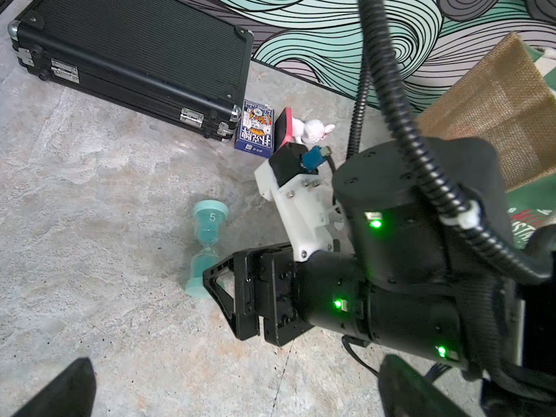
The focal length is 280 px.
To point the jaws dead-on at the black case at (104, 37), how much should they move horizontally and vertically in the gripper's own frame? I need it in cm. 17.3 centimetres to the left / 10.3 centimetres up
The white rabbit figurine — left of the gripper or not? Yes or no? no
find the forward offset of the black case from the fingertips along the tool axis
I need it in cm. around 36.6 centimetres
